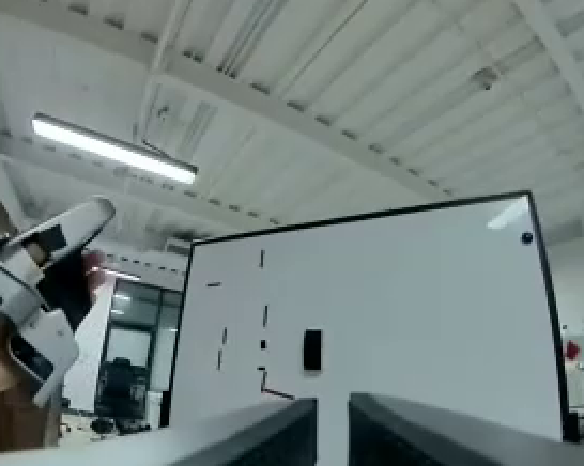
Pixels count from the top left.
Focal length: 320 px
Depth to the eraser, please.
87cm
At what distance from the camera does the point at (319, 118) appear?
231cm
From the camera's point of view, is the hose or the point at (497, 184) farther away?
This image doesn't seem to have a hose in it.
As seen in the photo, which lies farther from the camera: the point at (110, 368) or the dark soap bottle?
I don't see any dark soap bottle in this image.
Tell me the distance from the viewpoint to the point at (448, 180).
281cm
